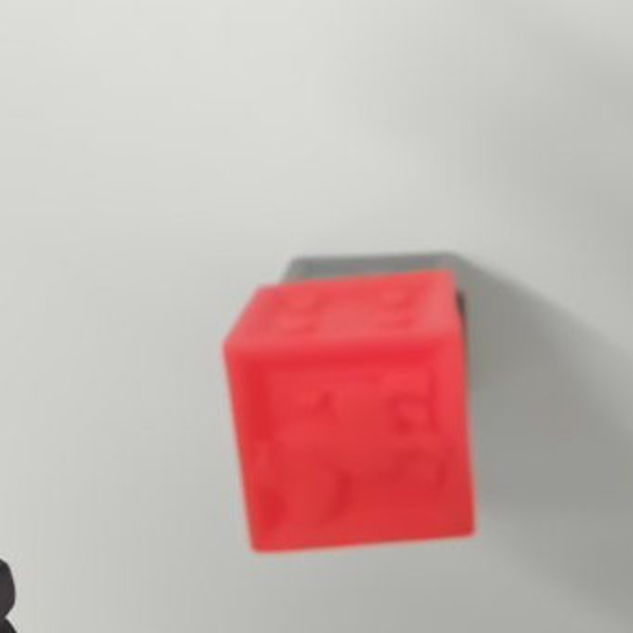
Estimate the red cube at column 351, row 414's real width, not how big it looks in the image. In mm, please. 53
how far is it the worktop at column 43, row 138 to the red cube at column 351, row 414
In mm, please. 157
